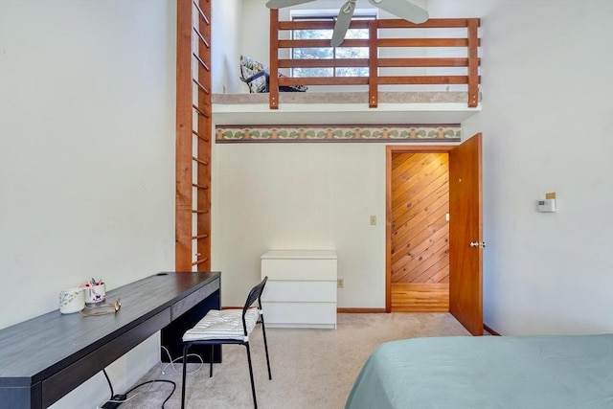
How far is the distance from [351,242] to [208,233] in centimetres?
158

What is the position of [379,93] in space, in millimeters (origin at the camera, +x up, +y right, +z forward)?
(1072, 707, 2889)

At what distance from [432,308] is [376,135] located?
7.16ft

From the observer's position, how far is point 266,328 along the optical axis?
304 centimetres

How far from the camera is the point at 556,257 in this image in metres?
2.03

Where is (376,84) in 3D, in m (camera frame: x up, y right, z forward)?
(1.14, 0.67, 2.84)

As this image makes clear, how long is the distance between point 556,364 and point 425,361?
48cm

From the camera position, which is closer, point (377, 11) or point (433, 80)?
point (433, 80)

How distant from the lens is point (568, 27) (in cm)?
191

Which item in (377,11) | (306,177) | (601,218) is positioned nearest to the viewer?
(601,218)

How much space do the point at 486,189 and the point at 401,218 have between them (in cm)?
188

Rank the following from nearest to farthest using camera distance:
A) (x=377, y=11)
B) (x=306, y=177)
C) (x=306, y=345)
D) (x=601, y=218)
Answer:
(x=601, y=218)
(x=306, y=345)
(x=306, y=177)
(x=377, y=11)

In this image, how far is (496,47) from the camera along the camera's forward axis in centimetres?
268

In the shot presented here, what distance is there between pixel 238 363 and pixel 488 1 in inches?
152

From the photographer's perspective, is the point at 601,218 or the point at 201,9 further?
the point at 201,9

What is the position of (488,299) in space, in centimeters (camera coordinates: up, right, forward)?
(-92, 176, 290)

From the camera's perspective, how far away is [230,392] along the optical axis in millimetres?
1982

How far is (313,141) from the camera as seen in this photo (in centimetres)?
348

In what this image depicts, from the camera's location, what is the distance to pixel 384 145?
3.47 metres

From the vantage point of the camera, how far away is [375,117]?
315 cm

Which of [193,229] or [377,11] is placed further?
[377,11]

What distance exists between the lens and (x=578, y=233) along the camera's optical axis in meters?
1.83

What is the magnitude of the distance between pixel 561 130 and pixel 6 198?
3011 millimetres
